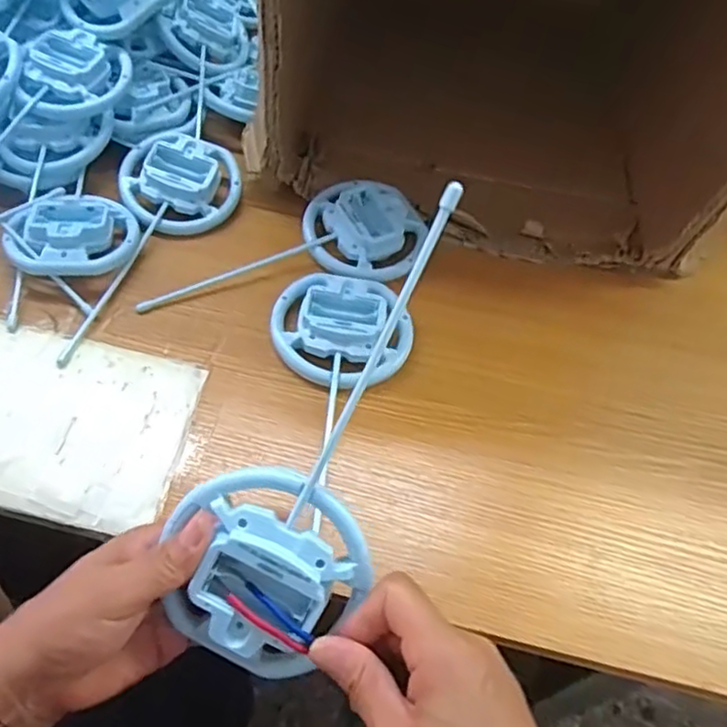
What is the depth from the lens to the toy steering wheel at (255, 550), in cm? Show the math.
Edges: (461, 189), (164, 602)
True size across the view ≈ 24.1 cm
Size in the image = √((461 − 164)² + (602 − 189)²) = 509 px
Focal length ≈ 660 px
Depth = focal length × true size / size in the image = 660 × 24.1 / 509 = 31.2 cm
